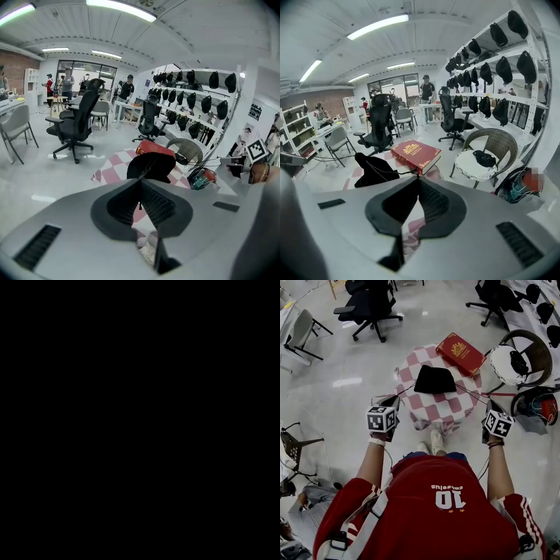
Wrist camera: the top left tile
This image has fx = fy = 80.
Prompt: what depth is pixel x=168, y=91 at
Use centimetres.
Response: 162.0 centimetres.

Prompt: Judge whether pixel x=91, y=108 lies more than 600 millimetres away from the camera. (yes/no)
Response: Yes.

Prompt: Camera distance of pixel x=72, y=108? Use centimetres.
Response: 108.9 centimetres.

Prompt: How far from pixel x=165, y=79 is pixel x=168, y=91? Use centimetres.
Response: 36.9 centimetres.

